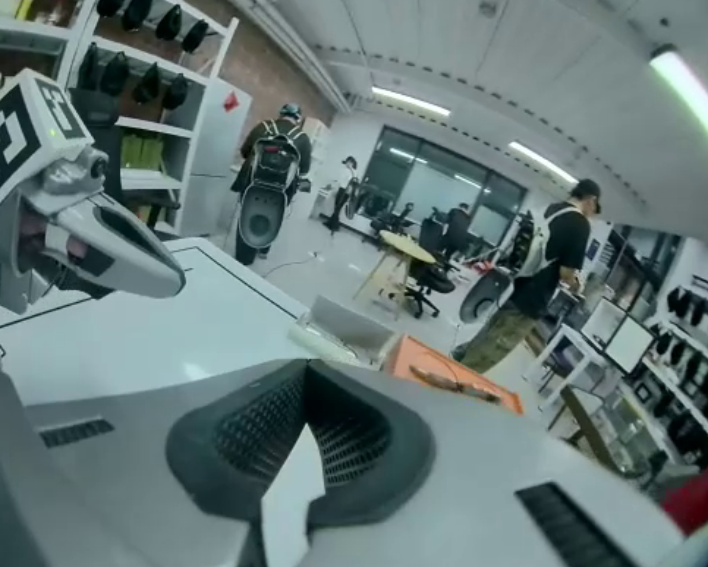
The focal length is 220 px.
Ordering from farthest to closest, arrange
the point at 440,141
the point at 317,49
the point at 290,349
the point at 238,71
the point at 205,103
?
the point at 440,141
the point at 317,49
the point at 238,71
the point at 205,103
the point at 290,349

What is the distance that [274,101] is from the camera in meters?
2.497

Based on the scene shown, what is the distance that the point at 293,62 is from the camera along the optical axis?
231.5 centimetres

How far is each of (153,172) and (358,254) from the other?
312.0 cm

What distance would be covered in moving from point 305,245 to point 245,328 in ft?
9.493

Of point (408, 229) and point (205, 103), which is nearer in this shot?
point (205, 103)

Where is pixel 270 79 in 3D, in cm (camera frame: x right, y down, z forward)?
(-106.4, -284.6, 216.4)

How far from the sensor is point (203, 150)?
1415 millimetres

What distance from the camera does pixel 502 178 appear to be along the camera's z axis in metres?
4.286

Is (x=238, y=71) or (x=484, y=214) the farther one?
(x=484, y=214)

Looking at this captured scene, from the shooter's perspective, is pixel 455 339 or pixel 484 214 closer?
pixel 455 339

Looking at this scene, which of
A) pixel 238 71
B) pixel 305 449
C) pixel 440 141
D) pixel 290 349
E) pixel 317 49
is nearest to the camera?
pixel 305 449

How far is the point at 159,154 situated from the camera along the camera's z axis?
1180 millimetres

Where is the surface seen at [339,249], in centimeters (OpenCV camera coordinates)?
(-23.2, -54.6, 356.5)

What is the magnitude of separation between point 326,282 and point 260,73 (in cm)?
289.9

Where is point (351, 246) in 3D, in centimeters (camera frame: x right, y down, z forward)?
(-4.5, -66.0, 397.6)

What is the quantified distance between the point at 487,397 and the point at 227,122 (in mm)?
2392

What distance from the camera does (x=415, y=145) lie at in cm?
438.8

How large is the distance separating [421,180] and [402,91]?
198.5 centimetres

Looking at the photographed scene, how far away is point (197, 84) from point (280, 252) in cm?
196.2

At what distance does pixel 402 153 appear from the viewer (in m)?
4.490

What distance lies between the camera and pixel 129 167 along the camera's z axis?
1003 mm

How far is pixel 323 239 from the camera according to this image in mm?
3675
